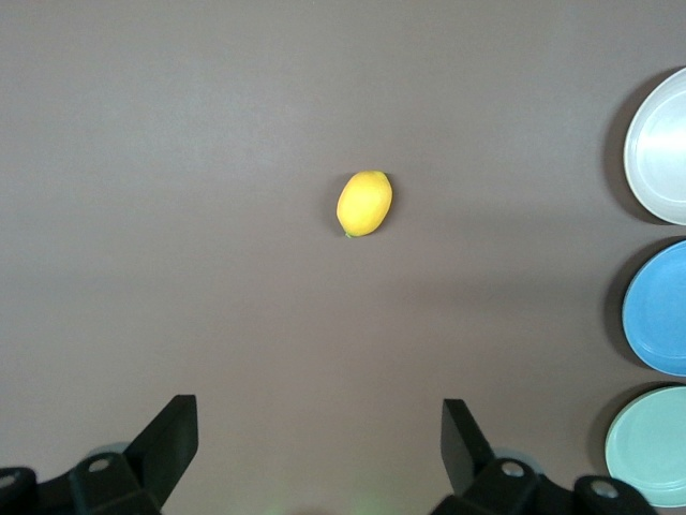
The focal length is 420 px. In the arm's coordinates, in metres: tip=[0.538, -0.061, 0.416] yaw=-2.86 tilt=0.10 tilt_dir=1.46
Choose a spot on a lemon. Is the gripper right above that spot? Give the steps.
Lemon: pixel (368, 193)
Where the gripper would land: (351, 251)
Offset right in the image ≈ 0.023 m
Offset up in the image ≈ 0.080 m
Image right, in the arm's axes = (cos(yaw), sin(yaw)) = (cos(-2.86), sin(-2.86)) = (-0.961, -0.278)
Image up, in the arm's axes = (-sin(yaw), cos(yaw)) = (0.278, -0.961)
Move = offset right × image right + offset up × image up = 0.023 × (-0.961, -0.278) + 0.080 × (0.278, -0.961) = (0.000, -0.083) m
Goal = tip + move = (0.538, -0.061) + (0.000, -0.083) = (0.538, -0.144) m
Length of the move = √(0.000² + (-0.083)²) = 0.083 m
Lined up (within 0.02 m)? 0.083 ≥ 0.02, so no
